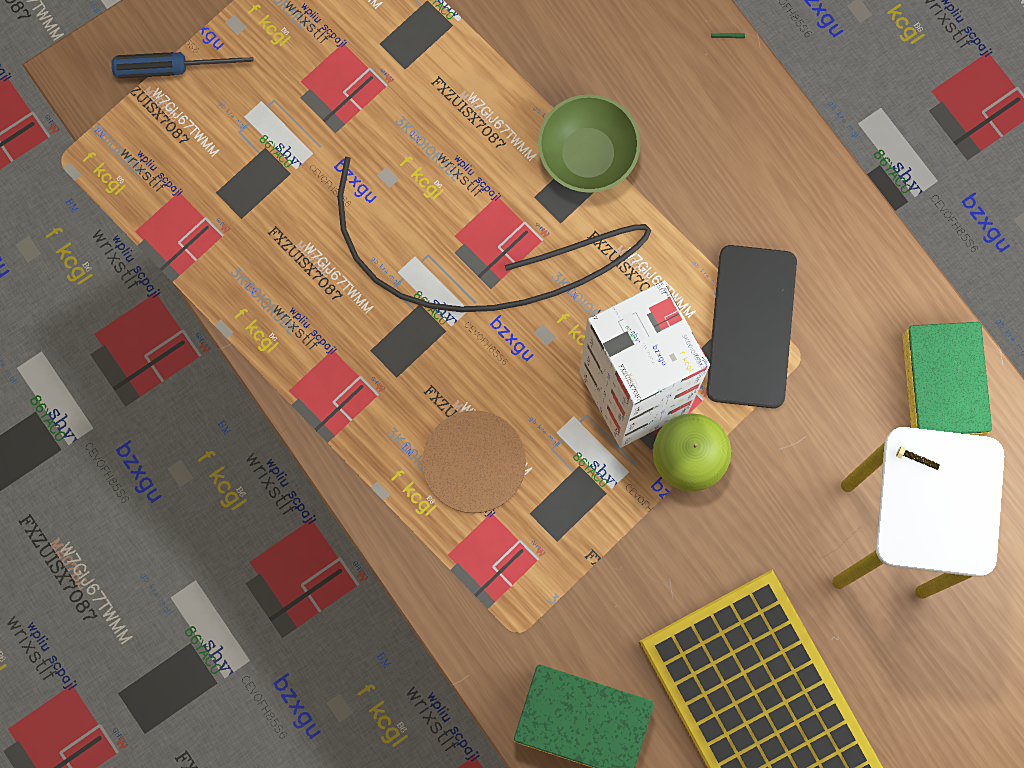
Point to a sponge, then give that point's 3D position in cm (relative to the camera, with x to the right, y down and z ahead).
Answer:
(947, 378), at (37.5, -0.5, 173.6)

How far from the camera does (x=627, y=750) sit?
5.478ft

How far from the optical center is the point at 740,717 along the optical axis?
1697 millimetres

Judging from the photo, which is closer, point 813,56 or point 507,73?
point 507,73

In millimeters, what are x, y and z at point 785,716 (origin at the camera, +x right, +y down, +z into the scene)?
(230, 280, 1697)

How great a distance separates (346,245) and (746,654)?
502 millimetres

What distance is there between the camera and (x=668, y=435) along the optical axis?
1.707m

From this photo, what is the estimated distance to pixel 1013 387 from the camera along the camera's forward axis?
1.769 metres

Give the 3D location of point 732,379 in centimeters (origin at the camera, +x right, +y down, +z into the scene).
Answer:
(19.3, -0.4, 176.1)

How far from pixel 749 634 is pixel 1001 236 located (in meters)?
1.189

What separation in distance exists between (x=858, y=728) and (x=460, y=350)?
0.471 metres

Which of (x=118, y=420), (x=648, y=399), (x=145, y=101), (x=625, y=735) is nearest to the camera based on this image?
(x=648, y=399)

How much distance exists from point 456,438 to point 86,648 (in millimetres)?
1048

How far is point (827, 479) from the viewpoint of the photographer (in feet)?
5.752

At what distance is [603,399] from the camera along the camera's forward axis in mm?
1705

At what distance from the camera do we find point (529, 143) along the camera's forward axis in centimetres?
181.2

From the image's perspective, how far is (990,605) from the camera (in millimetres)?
1732
